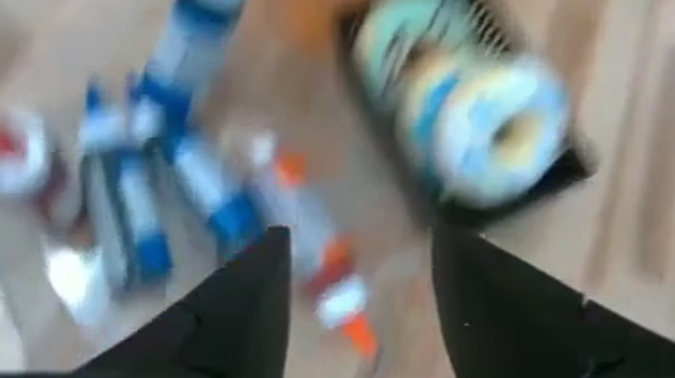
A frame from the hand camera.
[INFO] TCP approach offset of the black slotted basket at (438, 210) (centimetres): 21
[INFO] distance, fingertips to the white frosted donut at (502, 123) (centimetres): 25
[INFO] sideways alignment to the black slotted basket at (438, 210) (centimetres; use signs: + is right): 6
